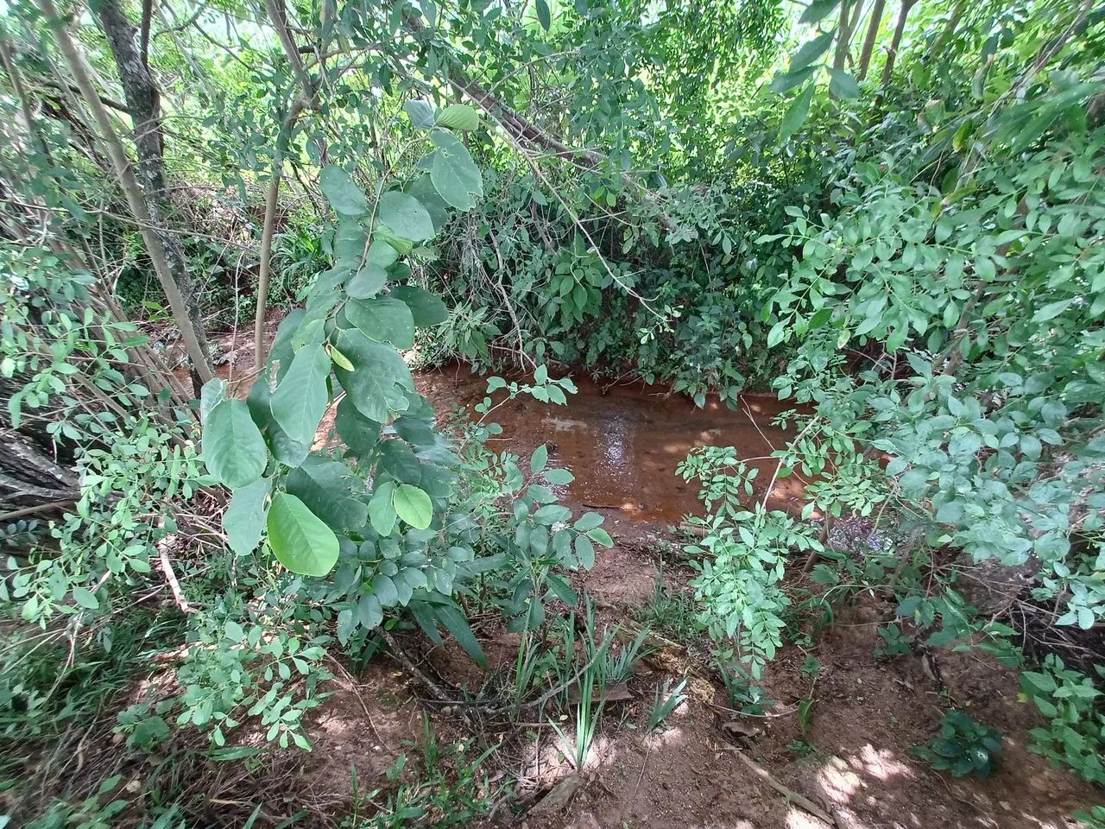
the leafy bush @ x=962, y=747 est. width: 0.20m
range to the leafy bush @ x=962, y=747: 1.38m
